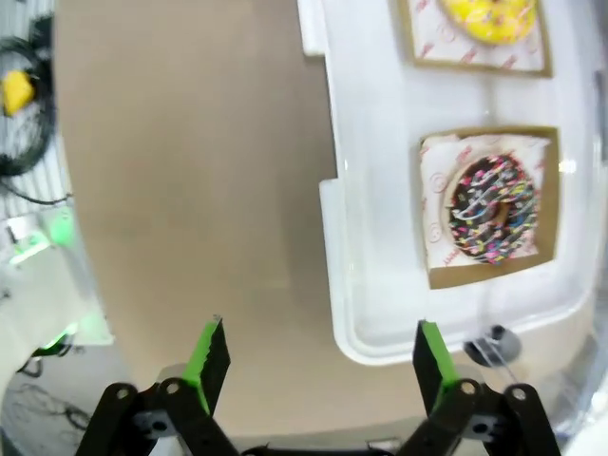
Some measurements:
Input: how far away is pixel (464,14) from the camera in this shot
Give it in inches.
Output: Around 8.5 inches.
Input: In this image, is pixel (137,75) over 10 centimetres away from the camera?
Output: yes
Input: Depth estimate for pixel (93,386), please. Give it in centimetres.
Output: Roughly 152.3 centimetres.
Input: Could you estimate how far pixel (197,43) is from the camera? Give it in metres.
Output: About 0.249 metres from the camera.
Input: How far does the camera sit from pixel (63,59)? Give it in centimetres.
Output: Maybe 24.4 centimetres.
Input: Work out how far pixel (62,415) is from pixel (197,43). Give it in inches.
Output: About 94.1 inches, straight-line.
